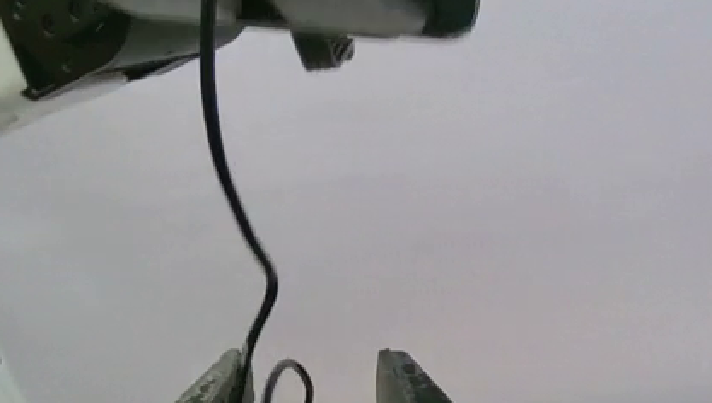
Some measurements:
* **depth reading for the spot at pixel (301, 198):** 0.673 m
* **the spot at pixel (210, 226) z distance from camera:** 0.674 m
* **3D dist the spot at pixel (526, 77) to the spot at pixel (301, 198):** 0.225 m
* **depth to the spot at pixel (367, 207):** 0.677 m
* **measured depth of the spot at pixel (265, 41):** 0.640 m
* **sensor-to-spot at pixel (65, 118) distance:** 0.646 m
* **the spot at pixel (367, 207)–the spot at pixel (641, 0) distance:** 0.292 m
